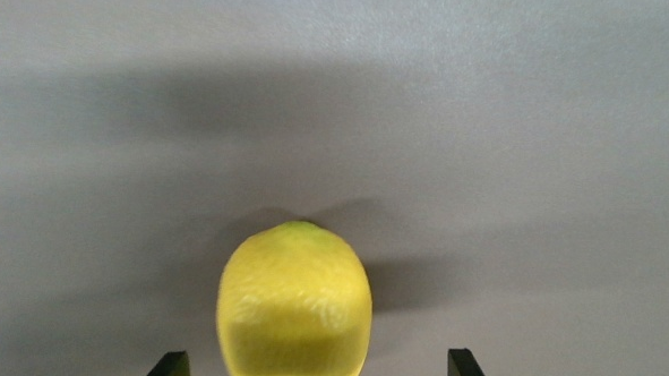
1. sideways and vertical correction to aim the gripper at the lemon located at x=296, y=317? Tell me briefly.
Roughly 0.7 cm left and 2.0 cm up.
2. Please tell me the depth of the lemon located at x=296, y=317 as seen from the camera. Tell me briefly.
14.9 cm from the camera.
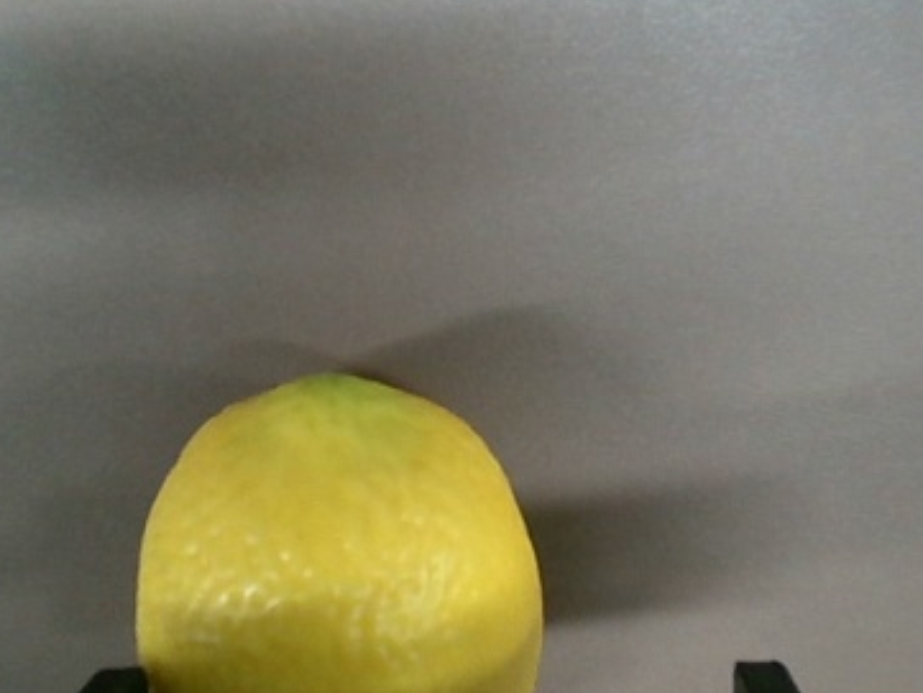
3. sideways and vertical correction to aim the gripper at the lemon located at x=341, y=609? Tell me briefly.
Roughly 1.2 cm left and 2.6 cm up.
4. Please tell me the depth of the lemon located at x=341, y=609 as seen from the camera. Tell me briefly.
12.9 cm from the camera.
